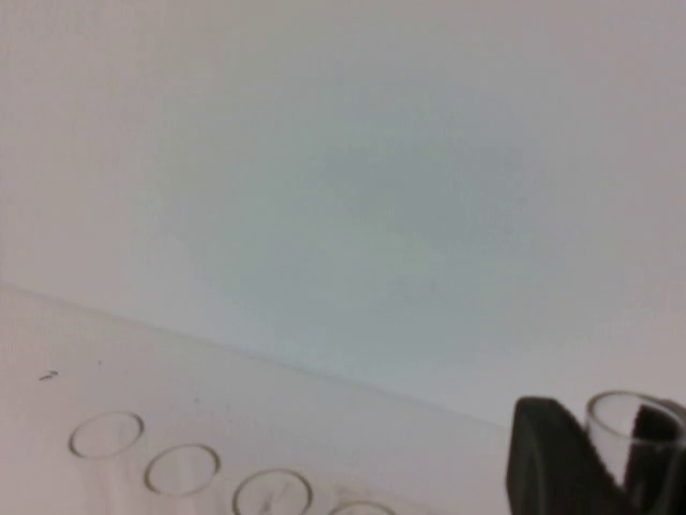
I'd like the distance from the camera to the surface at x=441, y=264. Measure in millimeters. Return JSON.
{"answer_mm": 381}
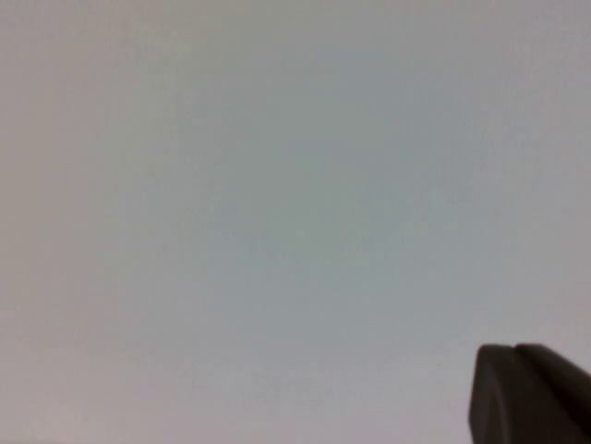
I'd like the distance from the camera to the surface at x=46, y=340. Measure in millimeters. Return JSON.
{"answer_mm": 588}
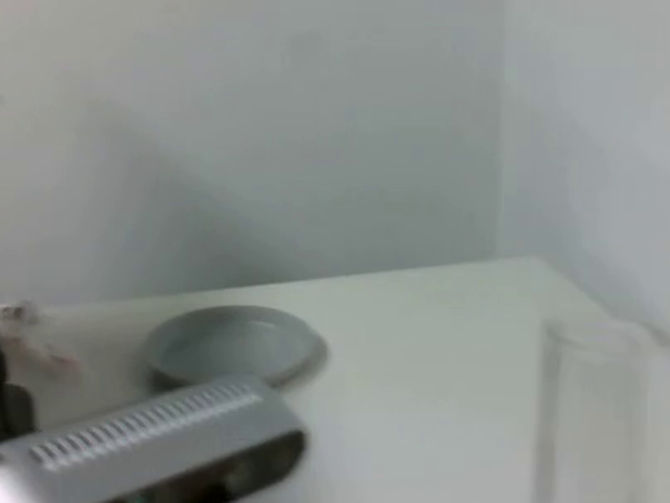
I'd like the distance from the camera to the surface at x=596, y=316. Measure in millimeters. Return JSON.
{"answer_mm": 1138}
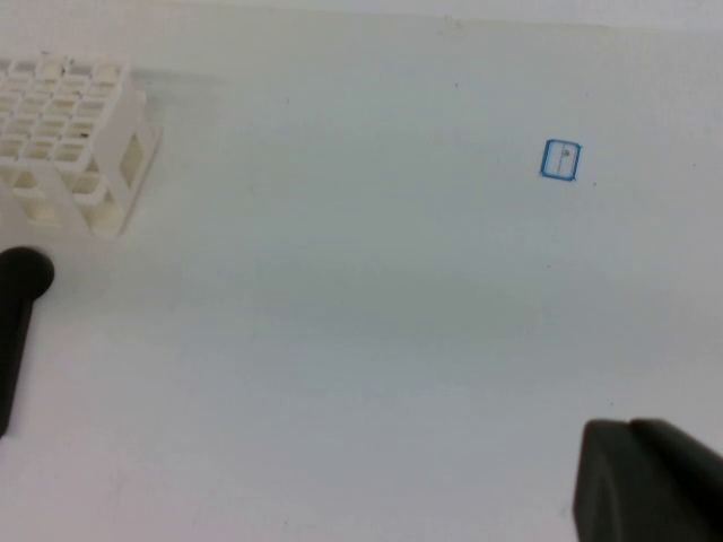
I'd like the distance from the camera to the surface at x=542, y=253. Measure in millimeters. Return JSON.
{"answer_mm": 479}
